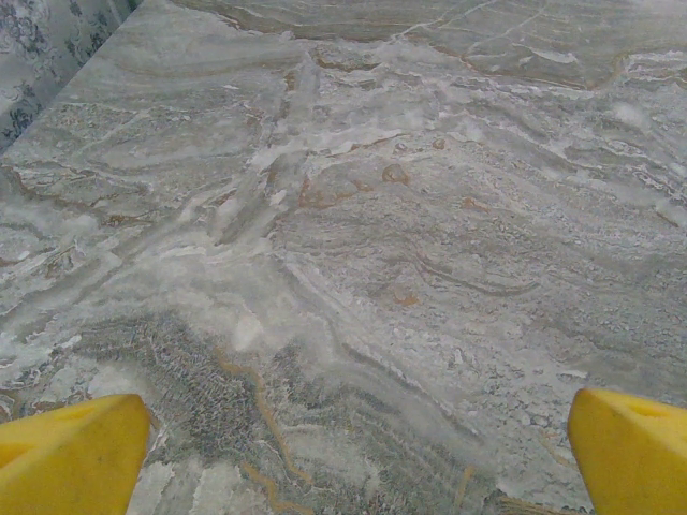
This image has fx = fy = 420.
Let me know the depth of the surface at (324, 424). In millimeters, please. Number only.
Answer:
146
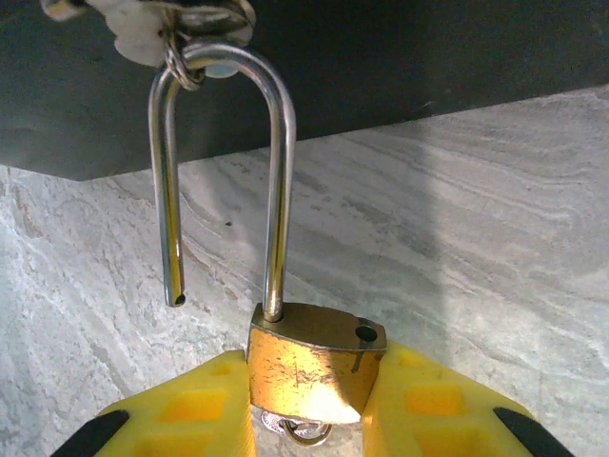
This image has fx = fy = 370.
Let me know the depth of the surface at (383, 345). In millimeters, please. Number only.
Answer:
79
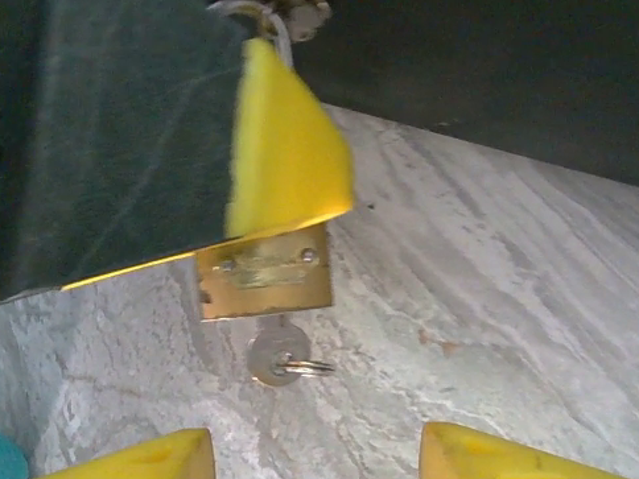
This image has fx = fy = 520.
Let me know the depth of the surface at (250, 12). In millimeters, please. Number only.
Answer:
118
